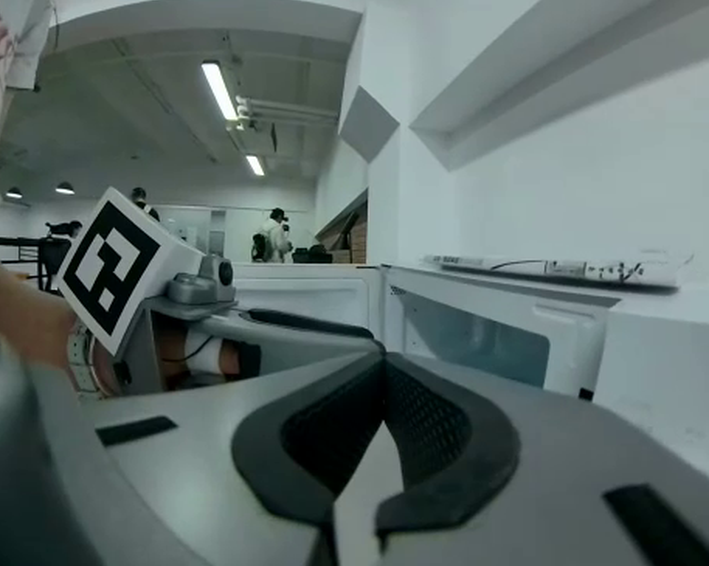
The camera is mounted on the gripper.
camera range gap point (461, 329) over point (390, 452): 165 mm
